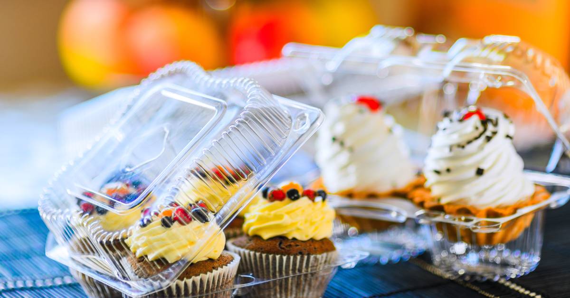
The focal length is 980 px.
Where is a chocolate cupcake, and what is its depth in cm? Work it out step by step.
Position in the image: (107, 218)
Edges: (82, 253), (136, 173)
Apparent size = √((136 − 82)² + (253 − 173)²) = 97 px
Actual size ≈ 5.7 cm
Distance from the camera = focal length × actual size ÷ apparent size = 980 × 5.7 ÷ 97 = 57.6 cm
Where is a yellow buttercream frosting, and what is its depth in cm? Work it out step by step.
Position in the image: (176, 241)
Edges: (126, 240), (225, 243)
Apparent size = √((225 − 126)² + (243 − 240)²) = 99 px
Actual size ≈ 5.7 cm
Distance from the camera = focal length × actual size ÷ apparent size = 980 × 5.7 ÷ 99 = 56.4 cm
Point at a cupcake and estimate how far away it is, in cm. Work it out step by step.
Position in the image: (477, 174)
Edges: (452, 113), (504, 243)
Apparent size = √((504 − 452)² + (243 − 113)²) = 140 px
Actual size ≈ 9.2 cm
Distance from the camera = focal length × actual size ÷ apparent size = 980 × 9.2 ÷ 140 = 64.4 cm
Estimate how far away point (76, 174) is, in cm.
62.0
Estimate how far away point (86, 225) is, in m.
0.575
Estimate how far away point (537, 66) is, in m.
0.637
